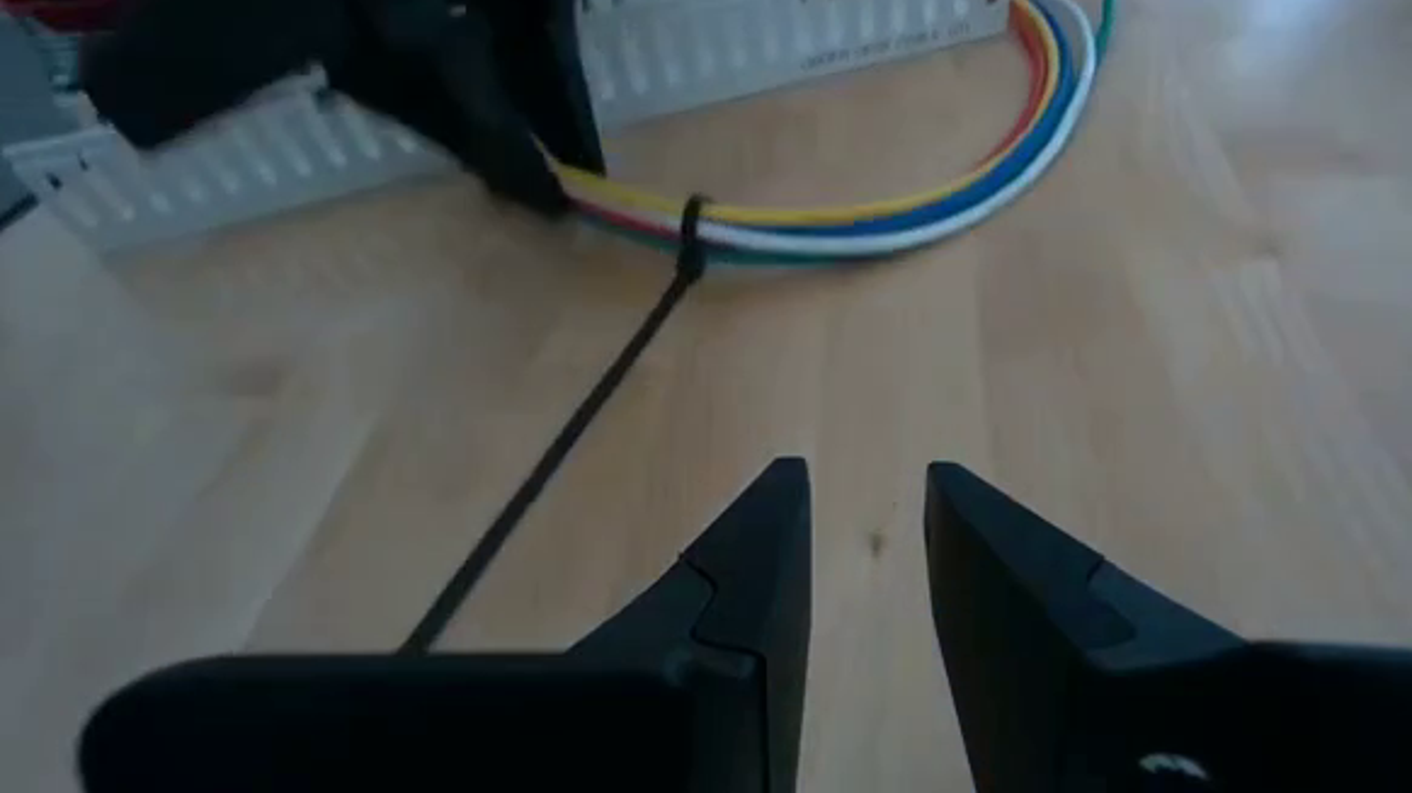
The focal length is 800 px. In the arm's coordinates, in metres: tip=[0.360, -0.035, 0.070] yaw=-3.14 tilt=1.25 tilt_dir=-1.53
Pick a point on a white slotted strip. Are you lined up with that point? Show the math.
White slotted strip: pixel (801, 18)
Going straight down, the gripper lands at: (871, 728)
Gap right in the picture ≈ -0.003 m
Gap up in the picture ≈ 0.272 m
Picture right, in the arm's axes = (cos(yaw), sin(yaw)) = (cos(-3.14), sin(-3.14)) = (-1.000, -0.002)
Picture up, in the arm's axes = (-sin(yaw), cos(yaw)) = (0.002, -1.000)
Move = gap right · picture right + gap up · picture up = -0.003 · (-1.000, -0.002) + 0.272 · (0.002, -1.000) = (0.004, -0.272) m
New position = tip + move = (0.360, -0.035) + (0.004, -0.272) = (0.364, -0.307) m
Distance to move = √(0.004² + (-0.272)²) = 0.272 m
Lined up (within 0.02 m)? 0.272 ≥ 0.02, so no
